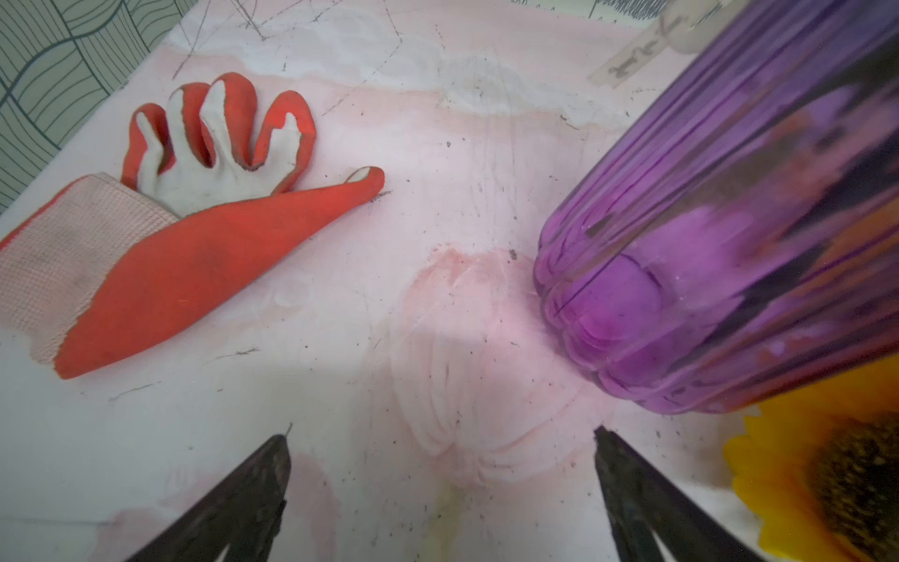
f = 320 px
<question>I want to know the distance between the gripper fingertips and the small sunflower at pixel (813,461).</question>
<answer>13.7 centimeters</answer>
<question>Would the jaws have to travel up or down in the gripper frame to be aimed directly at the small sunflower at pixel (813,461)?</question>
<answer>down</answer>
